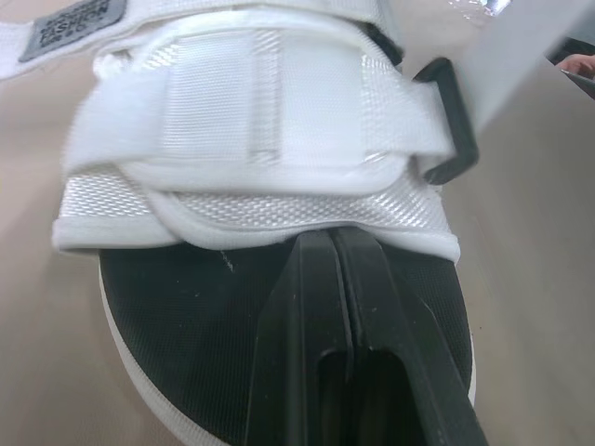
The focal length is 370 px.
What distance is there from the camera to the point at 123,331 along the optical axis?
0.092 meters

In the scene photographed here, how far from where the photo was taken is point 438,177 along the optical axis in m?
0.101

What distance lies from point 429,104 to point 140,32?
0.074 meters

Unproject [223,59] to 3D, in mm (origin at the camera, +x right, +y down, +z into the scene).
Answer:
(-18, -40, 88)

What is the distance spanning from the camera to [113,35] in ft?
0.299

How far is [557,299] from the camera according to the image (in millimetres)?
118

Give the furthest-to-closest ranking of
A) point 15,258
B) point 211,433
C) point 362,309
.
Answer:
1. point 15,258
2. point 211,433
3. point 362,309

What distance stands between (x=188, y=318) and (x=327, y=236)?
4.2 cm

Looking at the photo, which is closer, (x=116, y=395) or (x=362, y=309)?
(x=362, y=309)

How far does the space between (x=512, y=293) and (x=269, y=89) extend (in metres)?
0.098

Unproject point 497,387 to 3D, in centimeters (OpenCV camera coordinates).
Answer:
(5.4, 4.5, 9.8)

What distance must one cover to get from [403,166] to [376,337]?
5.1cm

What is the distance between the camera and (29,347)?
0.099m

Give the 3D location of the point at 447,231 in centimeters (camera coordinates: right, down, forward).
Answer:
(4.3, 0.3, 10.5)

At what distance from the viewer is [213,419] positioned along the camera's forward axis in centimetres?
8.1

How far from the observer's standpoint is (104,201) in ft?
0.300

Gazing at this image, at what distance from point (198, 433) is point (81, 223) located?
0.058 metres

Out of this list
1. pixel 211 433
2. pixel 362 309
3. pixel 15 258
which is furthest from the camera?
pixel 15 258

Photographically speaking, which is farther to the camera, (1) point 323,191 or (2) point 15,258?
(2) point 15,258

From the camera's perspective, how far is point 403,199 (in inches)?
3.70

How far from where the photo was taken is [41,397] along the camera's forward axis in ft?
0.296

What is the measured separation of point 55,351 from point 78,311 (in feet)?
0.037

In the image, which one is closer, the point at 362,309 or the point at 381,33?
the point at 362,309
